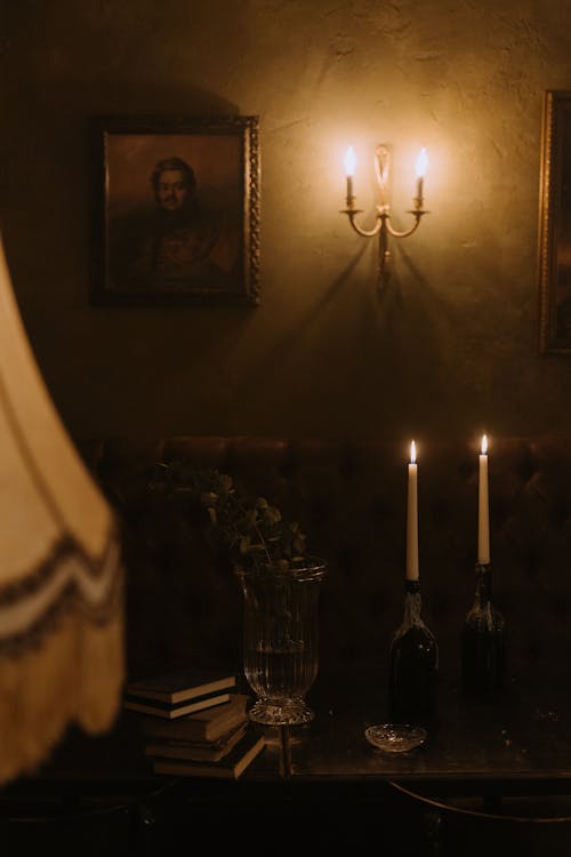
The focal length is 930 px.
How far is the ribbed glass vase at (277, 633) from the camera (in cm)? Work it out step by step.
Edge pixels: (283, 563), (275, 726)
Real size ≈ 29.1 cm
Apparent size = √((283 - 275)² + (726 - 563)²) = 163 px
Depth = focal length · real size / apparent size = 930 · 29.1 / 163 = 166.0 cm
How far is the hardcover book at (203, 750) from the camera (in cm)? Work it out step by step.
Edge pixels: (145, 750), (247, 728)
Real size ≈ 16.1 cm
Apparent size = √((247 - 145)² + (750 - 728)²) = 104 px
Depth = focal length · real size / apparent size = 930 · 16.1 / 104 = 144.0 cm
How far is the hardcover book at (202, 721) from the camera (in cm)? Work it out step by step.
Edge pixels: (145, 737), (246, 711)
Real size ≈ 16.5 cm
Apparent size = √((246 - 145)² + (737 - 711)²) = 104 px
Depth = focal length · real size / apparent size = 930 · 16.5 / 104 = 147.5 cm
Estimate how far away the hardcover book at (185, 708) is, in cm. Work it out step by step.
Edge pixels: (125, 708), (230, 701)
Real size ≈ 17.1 cm
Apparent size = √((230 - 125)² + (708 - 701)²) = 105 px
Depth = focal length · real size / apparent size = 930 · 17.1 / 105 = 151.5 cm
